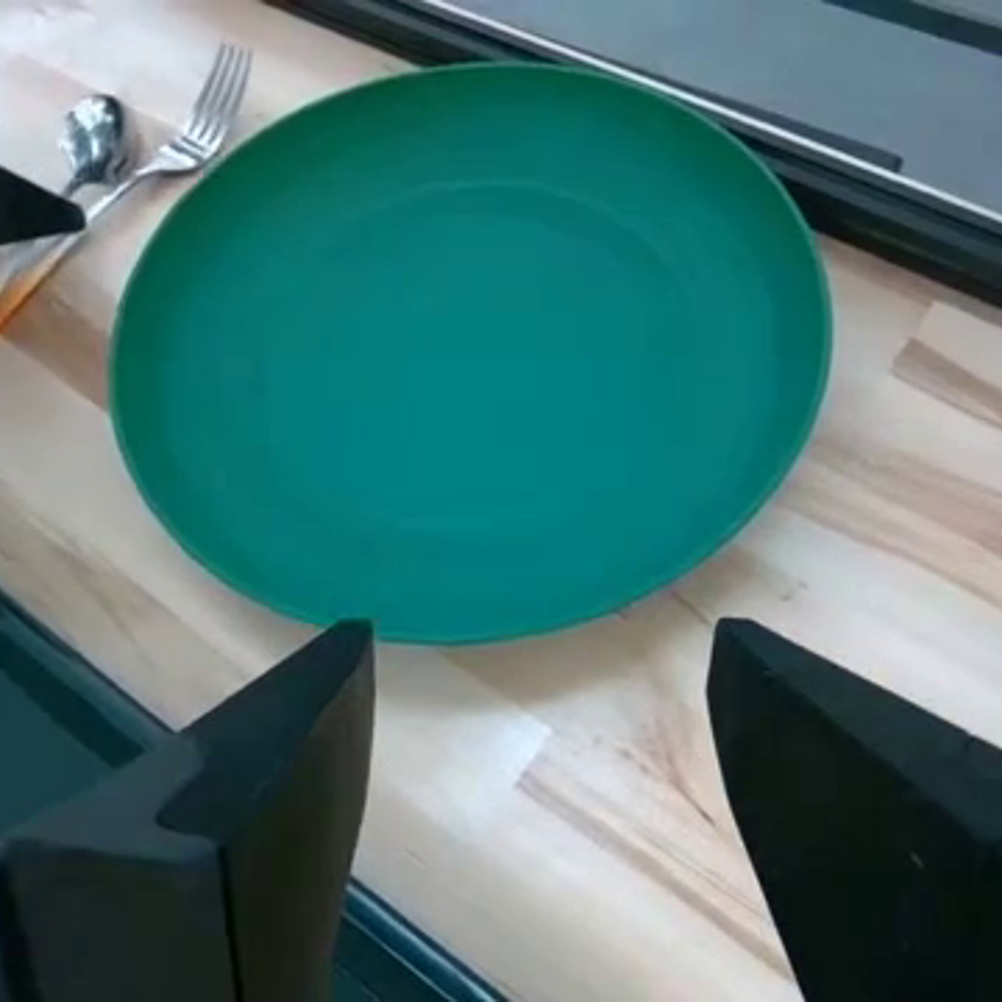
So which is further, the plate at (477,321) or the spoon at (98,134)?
spoon
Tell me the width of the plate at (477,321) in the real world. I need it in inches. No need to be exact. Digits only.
10
